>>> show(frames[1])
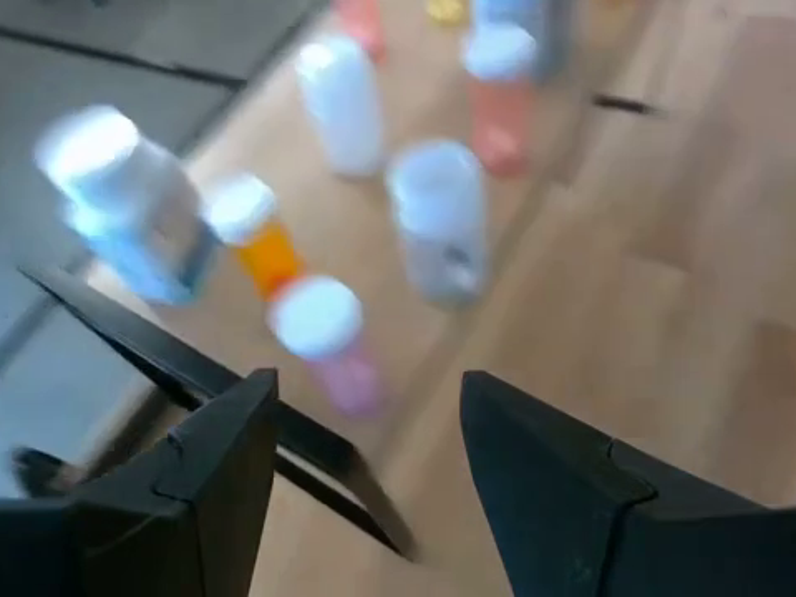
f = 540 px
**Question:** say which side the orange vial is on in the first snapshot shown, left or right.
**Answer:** left

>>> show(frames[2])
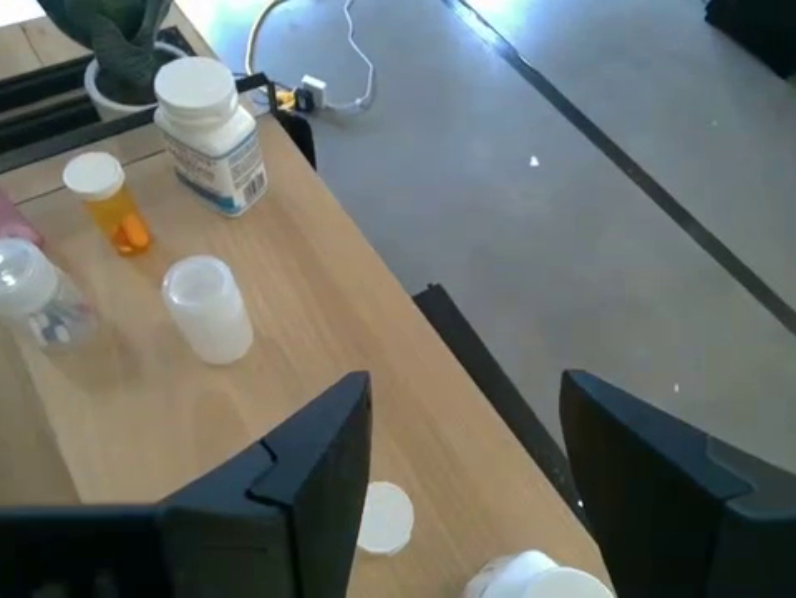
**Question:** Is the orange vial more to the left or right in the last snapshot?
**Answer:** left

